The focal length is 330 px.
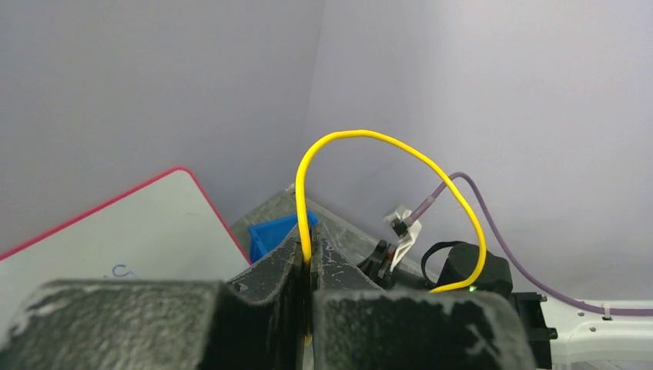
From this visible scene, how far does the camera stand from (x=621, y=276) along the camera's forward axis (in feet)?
2.08

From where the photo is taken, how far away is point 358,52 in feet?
2.37

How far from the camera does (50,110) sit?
393 millimetres

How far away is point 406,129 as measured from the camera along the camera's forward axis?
73.9cm

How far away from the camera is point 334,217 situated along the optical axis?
92.7cm

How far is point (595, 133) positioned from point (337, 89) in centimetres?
50.8

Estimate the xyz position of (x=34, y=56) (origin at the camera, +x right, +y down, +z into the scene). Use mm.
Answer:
(-316, -141, 357)

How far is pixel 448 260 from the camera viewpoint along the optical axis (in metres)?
0.37

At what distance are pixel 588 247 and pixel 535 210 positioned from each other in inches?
4.56

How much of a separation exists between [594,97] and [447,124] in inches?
9.44

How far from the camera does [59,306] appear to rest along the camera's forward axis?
1.30 inches

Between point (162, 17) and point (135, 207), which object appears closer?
point (162, 17)

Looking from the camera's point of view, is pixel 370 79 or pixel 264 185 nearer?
pixel 370 79

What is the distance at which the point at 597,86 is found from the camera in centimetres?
52.7

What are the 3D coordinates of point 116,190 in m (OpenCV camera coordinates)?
(-0.329, 0.005, 0.518)

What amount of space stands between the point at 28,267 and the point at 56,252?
3.3cm

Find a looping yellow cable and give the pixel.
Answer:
(363, 133)

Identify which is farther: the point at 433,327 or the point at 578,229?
the point at 578,229
